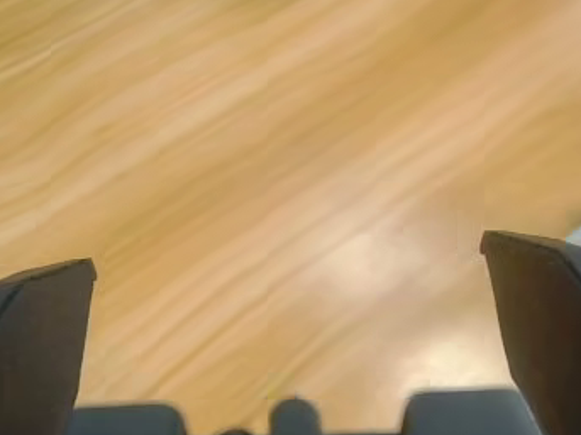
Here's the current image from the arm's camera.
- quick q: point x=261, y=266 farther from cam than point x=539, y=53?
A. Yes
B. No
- B.
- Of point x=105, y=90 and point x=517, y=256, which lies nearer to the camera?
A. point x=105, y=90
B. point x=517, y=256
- B.
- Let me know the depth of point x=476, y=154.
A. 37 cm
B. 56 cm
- A.
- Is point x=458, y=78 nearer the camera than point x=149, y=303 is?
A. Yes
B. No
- B.
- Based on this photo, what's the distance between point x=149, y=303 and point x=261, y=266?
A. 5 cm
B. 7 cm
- B.
